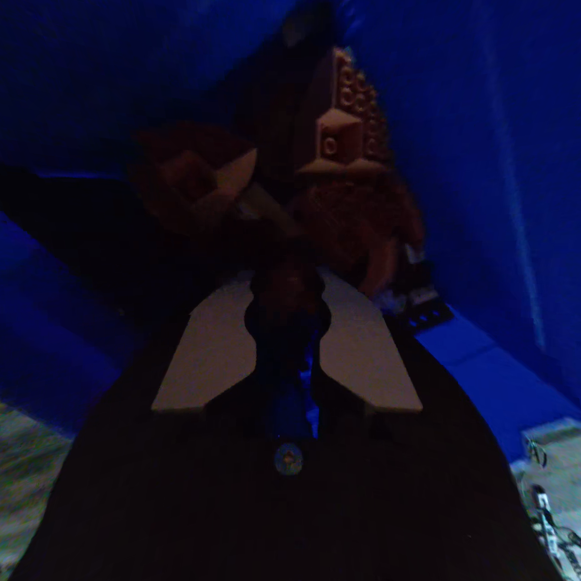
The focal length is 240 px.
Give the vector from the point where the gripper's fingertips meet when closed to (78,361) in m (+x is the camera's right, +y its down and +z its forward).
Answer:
(-0.162, 0.065, 0.045)

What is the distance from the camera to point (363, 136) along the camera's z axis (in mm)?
113

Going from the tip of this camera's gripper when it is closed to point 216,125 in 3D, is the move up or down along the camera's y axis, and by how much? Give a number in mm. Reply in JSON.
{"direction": "up", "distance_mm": 68}

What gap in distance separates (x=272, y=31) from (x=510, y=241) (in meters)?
0.12

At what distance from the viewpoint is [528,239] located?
83 mm

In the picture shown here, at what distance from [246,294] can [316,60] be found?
0.368 feet

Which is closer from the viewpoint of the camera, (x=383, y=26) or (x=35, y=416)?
(x=383, y=26)

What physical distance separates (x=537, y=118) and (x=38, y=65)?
0.428ft

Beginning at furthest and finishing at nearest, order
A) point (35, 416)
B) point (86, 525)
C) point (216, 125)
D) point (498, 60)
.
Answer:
point (35, 416)
point (216, 125)
point (498, 60)
point (86, 525)

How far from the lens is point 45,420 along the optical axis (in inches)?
6.39

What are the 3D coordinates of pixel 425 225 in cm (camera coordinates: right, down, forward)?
(7.6, -3.7, 13.7)

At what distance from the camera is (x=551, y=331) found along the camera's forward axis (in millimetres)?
97

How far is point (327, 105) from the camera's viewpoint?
0.10 m

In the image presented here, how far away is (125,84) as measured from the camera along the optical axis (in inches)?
3.30

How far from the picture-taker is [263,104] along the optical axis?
4.69 inches

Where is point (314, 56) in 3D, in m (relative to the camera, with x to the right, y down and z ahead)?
(0.011, -0.107, 0.112)

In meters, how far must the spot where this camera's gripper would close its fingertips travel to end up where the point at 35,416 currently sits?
0.19

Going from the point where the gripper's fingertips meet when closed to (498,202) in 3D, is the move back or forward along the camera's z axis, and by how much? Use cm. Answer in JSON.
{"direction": "back", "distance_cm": 5.8}

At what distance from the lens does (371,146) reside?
11.6 centimetres

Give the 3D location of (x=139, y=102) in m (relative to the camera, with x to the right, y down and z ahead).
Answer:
(-0.058, -0.072, 0.093)

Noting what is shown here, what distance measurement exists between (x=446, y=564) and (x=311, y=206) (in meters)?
0.13

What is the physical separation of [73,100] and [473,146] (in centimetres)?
13.2

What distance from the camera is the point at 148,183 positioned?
0.13m

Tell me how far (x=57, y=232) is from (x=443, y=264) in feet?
0.60

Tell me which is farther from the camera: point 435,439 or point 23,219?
point 23,219

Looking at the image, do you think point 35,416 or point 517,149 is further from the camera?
point 35,416

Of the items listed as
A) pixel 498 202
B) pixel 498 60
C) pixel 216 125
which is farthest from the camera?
pixel 216 125
